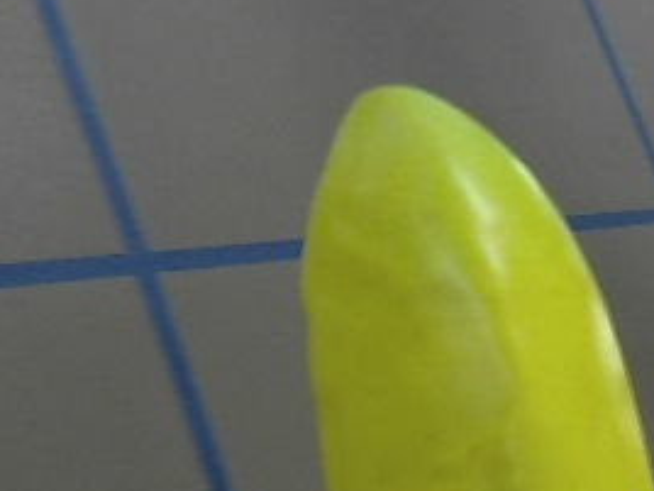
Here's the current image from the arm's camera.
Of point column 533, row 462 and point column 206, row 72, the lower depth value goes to point column 533, row 462.
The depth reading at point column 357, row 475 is 14.4 cm.
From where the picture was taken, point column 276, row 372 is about 49.6 cm away.
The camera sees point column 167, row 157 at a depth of 51.5 cm.
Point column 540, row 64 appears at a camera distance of 67.8 cm.
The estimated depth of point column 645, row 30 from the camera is 75.3 cm.
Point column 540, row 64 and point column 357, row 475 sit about 56.5 cm from each other.
